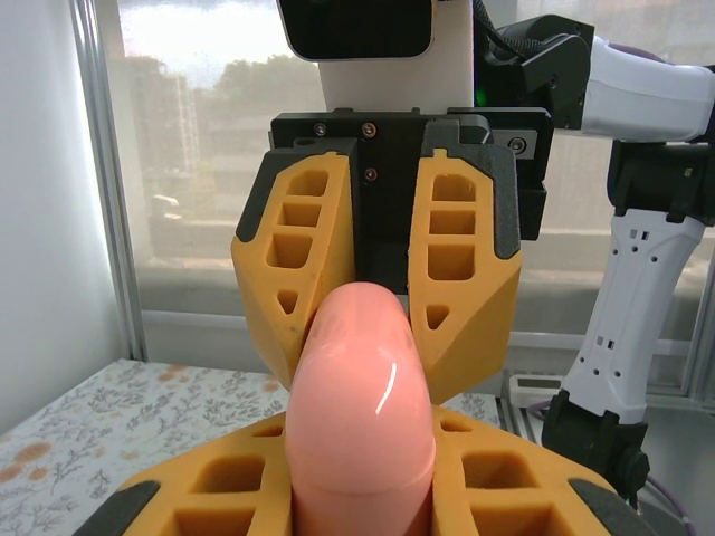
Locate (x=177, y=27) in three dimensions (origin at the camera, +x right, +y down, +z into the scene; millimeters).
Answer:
(-305, -418, 755)

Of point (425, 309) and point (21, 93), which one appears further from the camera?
point (21, 93)

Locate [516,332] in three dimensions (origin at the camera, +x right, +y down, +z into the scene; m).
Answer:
(0.300, 0.117, 0.802)

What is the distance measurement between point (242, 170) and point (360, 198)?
0.701m

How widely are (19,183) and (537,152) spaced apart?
78.3cm

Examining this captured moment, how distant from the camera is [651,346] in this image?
0.397 m

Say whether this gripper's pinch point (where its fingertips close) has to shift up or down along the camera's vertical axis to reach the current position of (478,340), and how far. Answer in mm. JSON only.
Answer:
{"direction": "up", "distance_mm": 20}

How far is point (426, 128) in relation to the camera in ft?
0.422

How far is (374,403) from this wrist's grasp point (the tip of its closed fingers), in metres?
0.043

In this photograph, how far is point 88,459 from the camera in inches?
22.77

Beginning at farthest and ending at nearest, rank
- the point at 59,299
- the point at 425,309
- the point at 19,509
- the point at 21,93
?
the point at 59,299
the point at 21,93
the point at 19,509
the point at 425,309

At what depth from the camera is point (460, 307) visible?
0.298ft

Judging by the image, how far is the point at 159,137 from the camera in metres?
0.811

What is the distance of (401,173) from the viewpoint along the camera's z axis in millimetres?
146

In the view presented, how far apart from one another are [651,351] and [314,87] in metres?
0.620

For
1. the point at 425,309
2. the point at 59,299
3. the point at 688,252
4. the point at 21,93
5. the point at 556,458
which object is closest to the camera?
the point at 556,458

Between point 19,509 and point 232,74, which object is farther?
point 232,74

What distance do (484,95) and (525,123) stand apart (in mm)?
93

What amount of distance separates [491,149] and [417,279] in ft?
0.158

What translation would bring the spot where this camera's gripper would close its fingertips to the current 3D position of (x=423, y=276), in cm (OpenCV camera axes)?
(1.4, -3.3, 0.3)

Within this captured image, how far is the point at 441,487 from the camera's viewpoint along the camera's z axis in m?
0.062

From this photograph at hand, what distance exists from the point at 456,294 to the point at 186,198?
833 millimetres

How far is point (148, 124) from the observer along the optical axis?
807 mm

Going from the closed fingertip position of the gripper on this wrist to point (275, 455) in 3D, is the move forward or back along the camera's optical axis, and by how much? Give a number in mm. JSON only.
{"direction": "back", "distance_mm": 22}

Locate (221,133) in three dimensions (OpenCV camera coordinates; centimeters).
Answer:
(-23.7, -24.4, 79.3)

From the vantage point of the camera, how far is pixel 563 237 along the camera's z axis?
2.475 ft

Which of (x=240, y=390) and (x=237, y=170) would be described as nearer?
(x=240, y=390)
